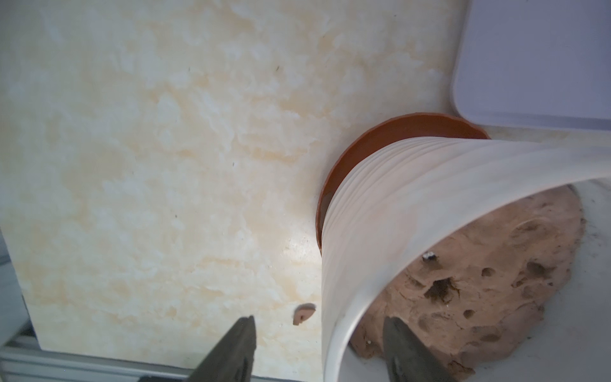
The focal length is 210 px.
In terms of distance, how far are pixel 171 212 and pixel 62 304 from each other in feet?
0.782

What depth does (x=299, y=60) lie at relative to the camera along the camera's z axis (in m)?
0.204

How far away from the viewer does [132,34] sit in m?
0.197

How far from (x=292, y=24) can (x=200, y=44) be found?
0.287ft

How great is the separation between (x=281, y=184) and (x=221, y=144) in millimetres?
76

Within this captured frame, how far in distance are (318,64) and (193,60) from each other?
120 millimetres

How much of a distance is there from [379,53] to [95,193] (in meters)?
0.343

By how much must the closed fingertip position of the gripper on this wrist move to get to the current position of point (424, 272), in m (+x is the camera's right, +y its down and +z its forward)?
(0.078, -0.003, 0.050)

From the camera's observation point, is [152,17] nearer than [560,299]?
No

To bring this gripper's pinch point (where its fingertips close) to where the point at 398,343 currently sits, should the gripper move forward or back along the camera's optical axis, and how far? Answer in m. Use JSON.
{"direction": "back", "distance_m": 0.017}

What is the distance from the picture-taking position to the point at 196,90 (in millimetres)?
212

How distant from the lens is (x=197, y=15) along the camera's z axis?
192mm

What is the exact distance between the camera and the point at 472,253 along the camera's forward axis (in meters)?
0.143

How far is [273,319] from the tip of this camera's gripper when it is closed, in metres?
0.251

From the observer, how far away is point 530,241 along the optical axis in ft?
0.459

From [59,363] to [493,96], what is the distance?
2.288 feet

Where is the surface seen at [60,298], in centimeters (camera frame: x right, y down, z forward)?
(-35.8, 13.5, 30.5)

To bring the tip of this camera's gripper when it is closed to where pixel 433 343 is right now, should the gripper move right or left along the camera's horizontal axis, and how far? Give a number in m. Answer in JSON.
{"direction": "right", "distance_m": 0.094}

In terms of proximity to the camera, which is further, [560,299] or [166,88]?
[166,88]

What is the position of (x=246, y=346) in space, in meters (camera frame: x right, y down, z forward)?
(-0.025, 0.055, 0.084)

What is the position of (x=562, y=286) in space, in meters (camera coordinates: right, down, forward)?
(0.174, 0.057, 0.147)

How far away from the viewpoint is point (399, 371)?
7.7 cm

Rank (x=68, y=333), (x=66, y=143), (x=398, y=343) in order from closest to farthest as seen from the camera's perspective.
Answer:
1. (x=398, y=343)
2. (x=66, y=143)
3. (x=68, y=333)

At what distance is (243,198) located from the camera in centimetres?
24.9

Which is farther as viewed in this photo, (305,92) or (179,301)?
(179,301)

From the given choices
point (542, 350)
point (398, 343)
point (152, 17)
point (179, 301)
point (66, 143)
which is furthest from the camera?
point (179, 301)

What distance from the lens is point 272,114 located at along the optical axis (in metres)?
0.219
